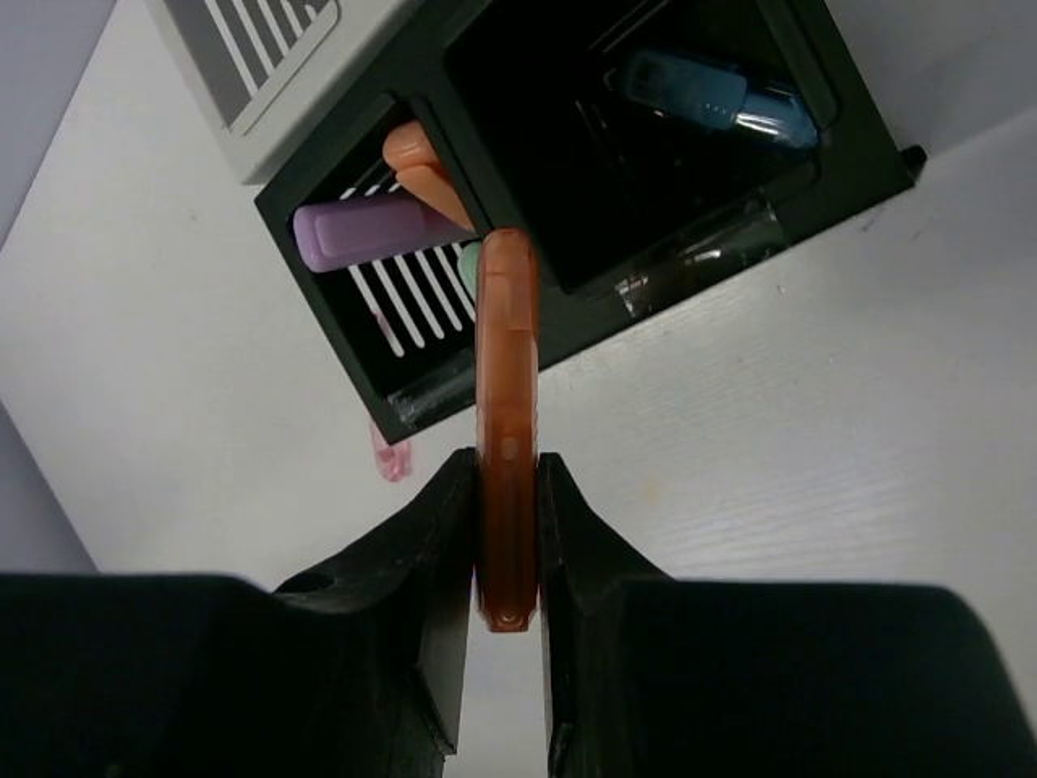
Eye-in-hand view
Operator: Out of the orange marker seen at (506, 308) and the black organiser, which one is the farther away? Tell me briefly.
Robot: The black organiser.
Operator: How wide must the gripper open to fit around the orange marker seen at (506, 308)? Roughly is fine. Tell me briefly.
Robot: Roughly 1 cm.
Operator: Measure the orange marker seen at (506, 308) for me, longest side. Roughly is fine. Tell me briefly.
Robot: Maybe 8 cm.
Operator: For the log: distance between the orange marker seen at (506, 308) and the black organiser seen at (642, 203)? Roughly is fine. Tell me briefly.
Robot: Somewhere around 15 cm.
